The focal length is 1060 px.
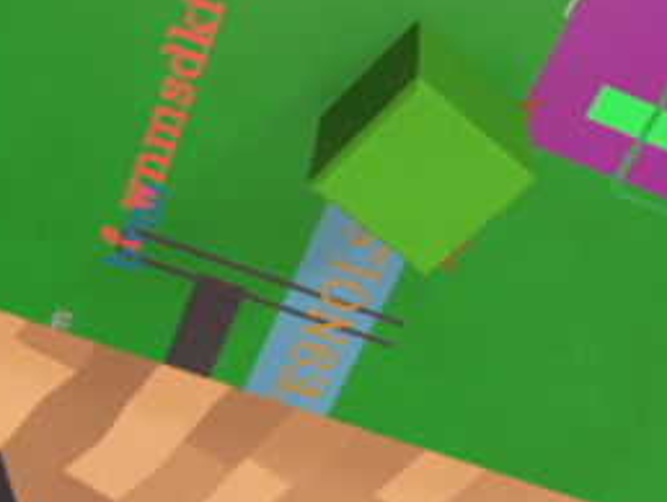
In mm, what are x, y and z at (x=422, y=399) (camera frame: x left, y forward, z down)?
(-22, 258, 36)

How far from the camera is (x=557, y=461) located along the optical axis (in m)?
0.266

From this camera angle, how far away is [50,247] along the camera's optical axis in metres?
0.241

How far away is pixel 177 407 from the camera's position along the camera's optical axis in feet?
0.946

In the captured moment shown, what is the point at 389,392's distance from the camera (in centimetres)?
25.8

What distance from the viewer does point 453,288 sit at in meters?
0.239

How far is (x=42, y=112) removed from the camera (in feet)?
0.731

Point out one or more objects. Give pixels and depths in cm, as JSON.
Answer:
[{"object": "block", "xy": [422, 151], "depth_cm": 18.7}]

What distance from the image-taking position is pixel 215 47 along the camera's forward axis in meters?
0.212

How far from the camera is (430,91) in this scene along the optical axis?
7.15 inches

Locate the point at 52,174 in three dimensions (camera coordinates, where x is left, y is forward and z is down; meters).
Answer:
(0.059, 0.231, -0.016)
